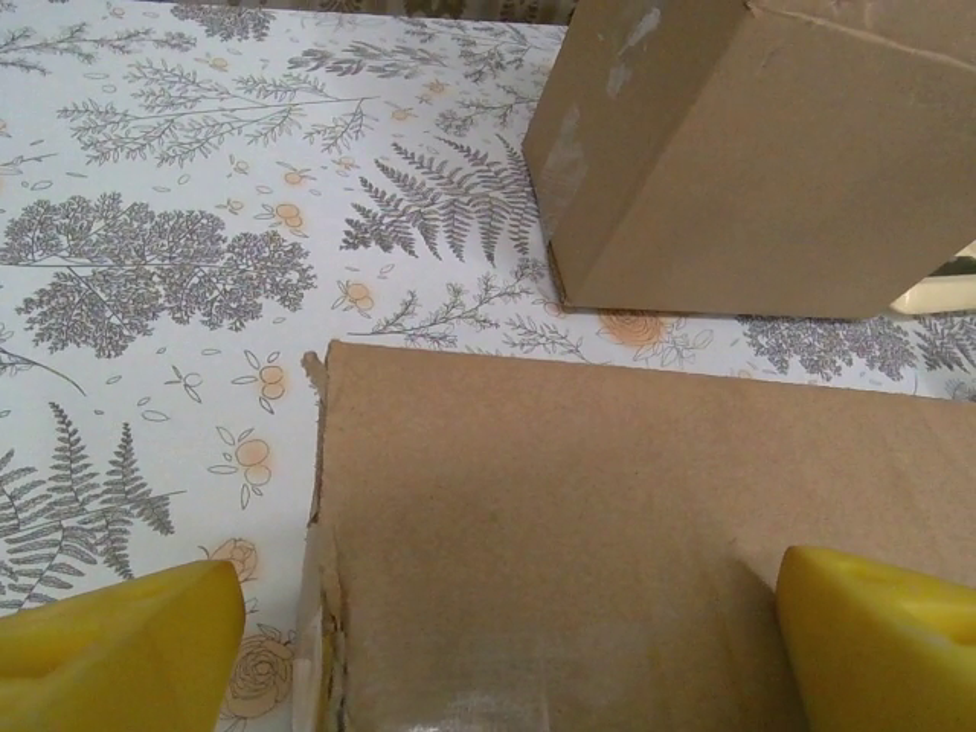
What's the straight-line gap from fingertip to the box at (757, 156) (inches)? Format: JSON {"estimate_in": 8.9}
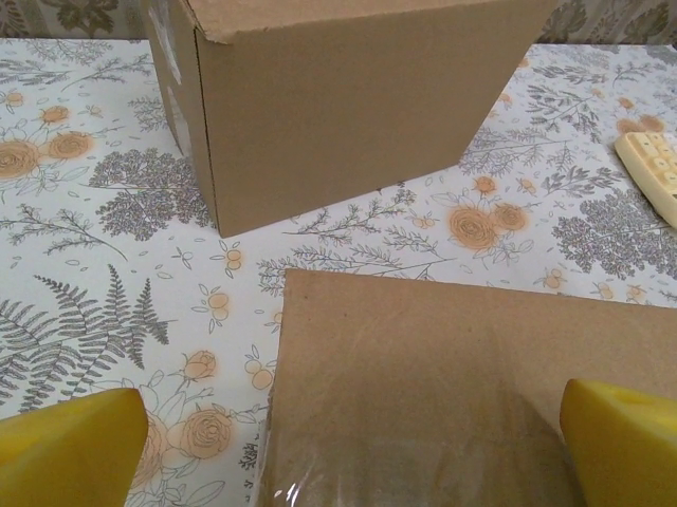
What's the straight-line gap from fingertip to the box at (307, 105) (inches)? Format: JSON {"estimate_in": 7.0}
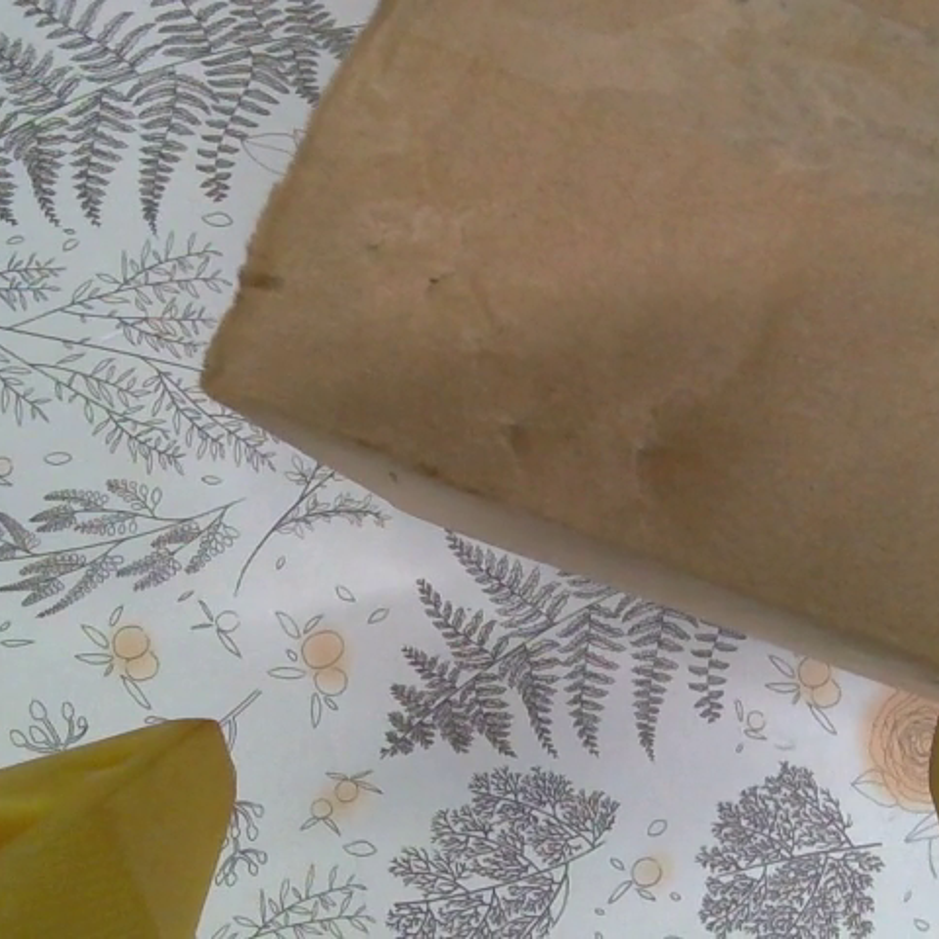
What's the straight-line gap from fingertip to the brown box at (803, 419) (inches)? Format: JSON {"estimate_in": 1.9}
